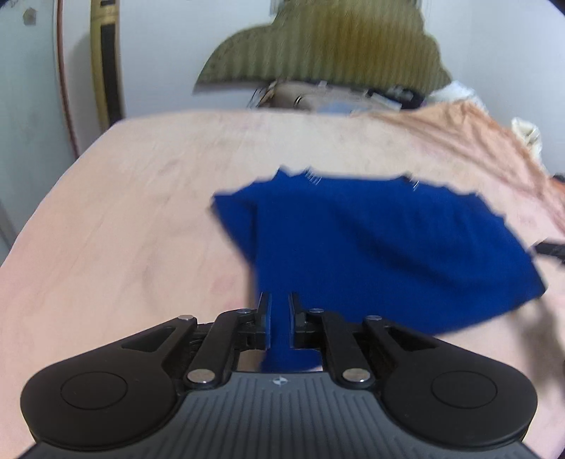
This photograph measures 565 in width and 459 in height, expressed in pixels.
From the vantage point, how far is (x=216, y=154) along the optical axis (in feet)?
1.42

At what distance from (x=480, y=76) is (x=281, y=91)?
6.482ft

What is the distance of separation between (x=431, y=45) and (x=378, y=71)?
25.16 inches

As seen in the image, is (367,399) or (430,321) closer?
(367,399)

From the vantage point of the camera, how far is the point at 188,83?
3.774 feet

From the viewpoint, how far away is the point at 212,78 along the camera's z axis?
1.16 meters

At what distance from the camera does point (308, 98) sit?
1015 millimetres

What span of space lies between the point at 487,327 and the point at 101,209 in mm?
489

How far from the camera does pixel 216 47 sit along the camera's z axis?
107.5 centimetres

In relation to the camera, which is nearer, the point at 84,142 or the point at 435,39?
the point at 84,142

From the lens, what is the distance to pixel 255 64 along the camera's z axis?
1183 mm

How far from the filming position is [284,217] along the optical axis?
28.1 cm

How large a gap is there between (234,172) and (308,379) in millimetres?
360

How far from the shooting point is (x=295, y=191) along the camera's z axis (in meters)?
0.30

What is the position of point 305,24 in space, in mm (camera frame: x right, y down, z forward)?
(139, -1142, 1102)

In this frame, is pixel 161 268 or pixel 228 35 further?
pixel 228 35

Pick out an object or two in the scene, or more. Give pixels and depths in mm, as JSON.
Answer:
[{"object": "blue sweater", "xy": [371, 247], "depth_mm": 277}, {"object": "padded olive-green headboard", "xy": [332, 46], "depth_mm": 1234}, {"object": "wide bed", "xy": [117, 219], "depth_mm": 283}]

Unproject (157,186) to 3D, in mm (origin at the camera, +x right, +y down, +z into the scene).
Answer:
(-175, -67, 343)
